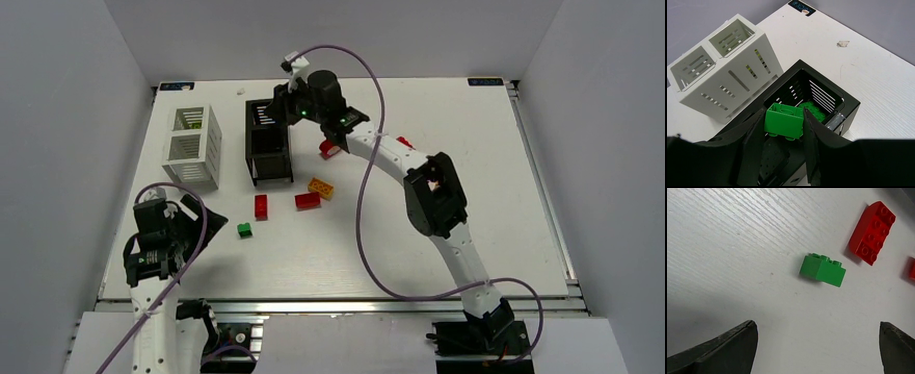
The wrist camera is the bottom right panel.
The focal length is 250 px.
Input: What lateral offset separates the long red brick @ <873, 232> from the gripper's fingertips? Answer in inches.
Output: 2.2 to the right
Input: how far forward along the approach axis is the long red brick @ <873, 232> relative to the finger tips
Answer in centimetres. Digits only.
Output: 14.4
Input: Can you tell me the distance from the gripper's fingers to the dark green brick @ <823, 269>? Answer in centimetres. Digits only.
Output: 9.2
